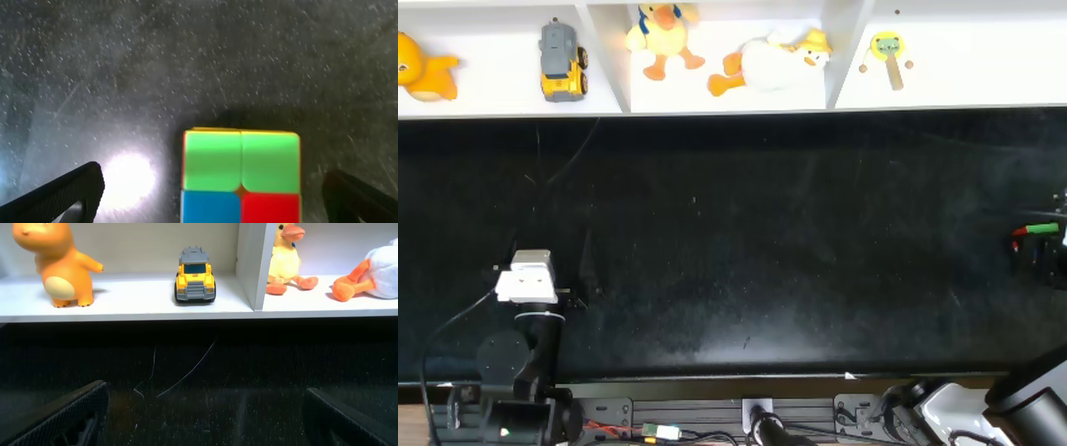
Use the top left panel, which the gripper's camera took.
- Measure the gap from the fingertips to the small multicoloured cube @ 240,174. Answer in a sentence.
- The gap from the gripper tips to the small multicoloured cube @ 240,174 is around 0.5in.
